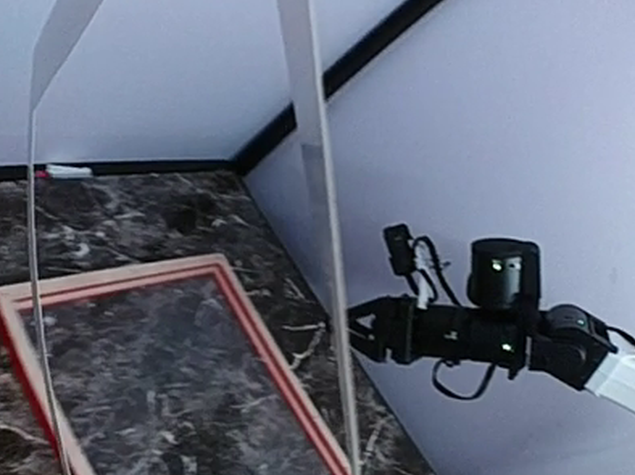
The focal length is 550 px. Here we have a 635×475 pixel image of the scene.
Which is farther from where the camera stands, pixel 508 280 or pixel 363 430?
pixel 363 430

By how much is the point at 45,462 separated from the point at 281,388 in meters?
0.334

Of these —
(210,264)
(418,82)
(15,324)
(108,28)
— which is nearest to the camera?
(15,324)

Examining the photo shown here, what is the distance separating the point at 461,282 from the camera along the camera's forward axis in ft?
2.757

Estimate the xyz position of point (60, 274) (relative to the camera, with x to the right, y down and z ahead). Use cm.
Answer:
(-26.6, 3.5, 53.0)

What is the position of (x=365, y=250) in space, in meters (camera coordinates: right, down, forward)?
(0.079, 0.021, 0.911)

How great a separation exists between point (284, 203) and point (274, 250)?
134mm

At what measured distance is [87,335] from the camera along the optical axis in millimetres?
512

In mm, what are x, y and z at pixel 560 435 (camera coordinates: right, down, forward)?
(380, 310, 772)

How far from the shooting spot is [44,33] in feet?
1.452

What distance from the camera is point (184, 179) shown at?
2.599ft

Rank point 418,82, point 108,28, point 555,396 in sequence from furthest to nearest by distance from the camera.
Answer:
1. point 418,82
2. point 555,396
3. point 108,28

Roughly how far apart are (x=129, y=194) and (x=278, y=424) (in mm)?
345

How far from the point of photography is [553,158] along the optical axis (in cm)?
75.3

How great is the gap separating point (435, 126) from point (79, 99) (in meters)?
0.523

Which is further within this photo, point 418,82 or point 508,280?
point 418,82

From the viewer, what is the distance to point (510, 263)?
0.500m

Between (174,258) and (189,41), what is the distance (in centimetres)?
26.5

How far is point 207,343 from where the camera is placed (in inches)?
24.88

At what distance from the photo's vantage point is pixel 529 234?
0.781 meters

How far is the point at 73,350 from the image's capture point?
48.9cm

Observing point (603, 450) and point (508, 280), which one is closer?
point (508, 280)

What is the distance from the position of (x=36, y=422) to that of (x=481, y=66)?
0.744m
